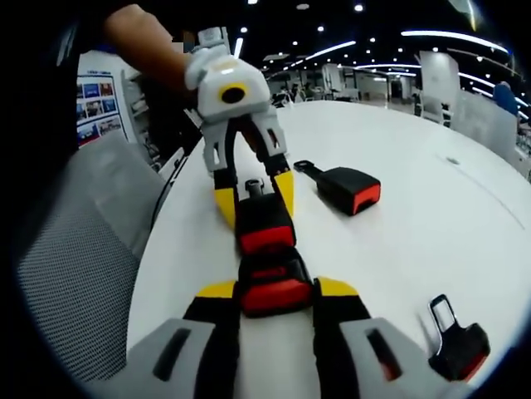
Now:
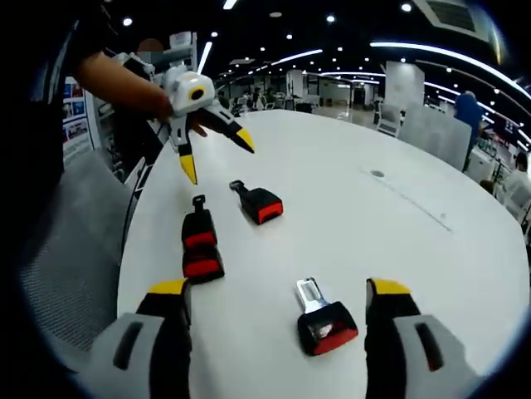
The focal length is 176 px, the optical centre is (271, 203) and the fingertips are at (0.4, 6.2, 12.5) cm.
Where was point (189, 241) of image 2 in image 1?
[249, 241]
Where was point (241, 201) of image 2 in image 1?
[317, 185]
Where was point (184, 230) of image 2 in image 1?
[238, 223]
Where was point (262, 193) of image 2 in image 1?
[348, 173]
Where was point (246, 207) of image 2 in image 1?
[330, 192]
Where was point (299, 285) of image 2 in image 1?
[431, 308]
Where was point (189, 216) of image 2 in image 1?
[244, 204]
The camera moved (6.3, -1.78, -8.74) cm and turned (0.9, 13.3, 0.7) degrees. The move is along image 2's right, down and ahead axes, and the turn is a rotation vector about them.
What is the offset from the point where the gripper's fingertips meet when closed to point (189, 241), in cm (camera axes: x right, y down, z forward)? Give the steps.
In image 1: (249, 241)
Lens distortion: too large to triangulate
Depth by eye ≈ 21.6 cm
Right of the camera ≈ -11.1 cm
Down from the camera ≈ 5.1 cm
From the fingertips = (right, down, depth) − fingertips = (-11.1, 5.1, 21.6) − (0.4, 6.2, 12.5) = (-11.5, -1.1, 9.1) cm
Between the fingers? no
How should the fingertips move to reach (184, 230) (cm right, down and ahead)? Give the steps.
In image 1: (238, 223)
Lens distortion: too large to triangulate
Depth by eye ≈ 22.4 cm
Right of the camera ≈ -12.3 cm
Down from the camera ≈ 3.8 cm
From the fingertips = (right, down, depth) − fingertips = (-12.3, 3.8, 22.4) − (0.4, 6.2, 12.5) = (-12.7, -2.4, 9.9) cm
Between the fingers? no
